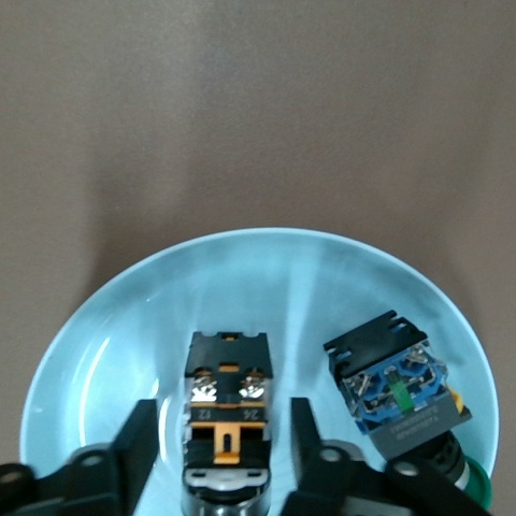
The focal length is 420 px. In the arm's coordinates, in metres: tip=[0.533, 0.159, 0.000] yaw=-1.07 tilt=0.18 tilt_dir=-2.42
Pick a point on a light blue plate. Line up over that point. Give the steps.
Light blue plate: pixel (298, 285)
Going straight down, the gripper lands at: (224, 420)
Offset right in the picture ≈ 0.031 m
Offset up in the picture ≈ 0.052 m
Picture right, in the arm's axes = (cos(yaw), sin(yaw)) = (cos(-1.07), sin(-1.07)) = (0.480, -0.877)
Picture up, in the arm's axes = (-sin(yaw), cos(yaw)) = (0.877, 0.480)
Move = offset right · picture right + offset up · picture up = 0.031 · (0.480, -0.877) + 0.052 · (0.877, 0.480) = (0.060, -0.002) m
Goal = tip + move = (0.533, 0.159) + (0.060, -0.002) = (0.593, 0.157) m
Length of the move = √(0.060² + (-0.002)²) = 0.060 m
Lined up before moving (within 0.02 m)? 0.060 ≥ 0.02, so no
